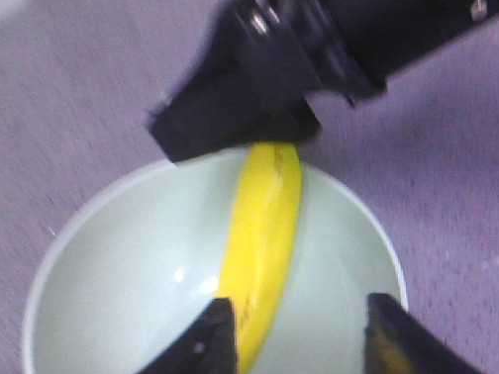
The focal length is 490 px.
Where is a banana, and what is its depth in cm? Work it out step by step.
Pixel: (255, 264)
Edge pixels: (224, 256), (288, 269)
Apparent size = sqrt((288 - 224)^2 + (269 - 256)^2) = 65 px
Actual size: about 4.2 cm
Depth = focal length * actual size / apparent size = 490 * 4.2 / 65 = 31.7 cm
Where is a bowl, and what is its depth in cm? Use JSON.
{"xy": [126, 276], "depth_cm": 31.1}
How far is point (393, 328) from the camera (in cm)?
9.4
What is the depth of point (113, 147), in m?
0.44
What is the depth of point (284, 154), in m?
0.29
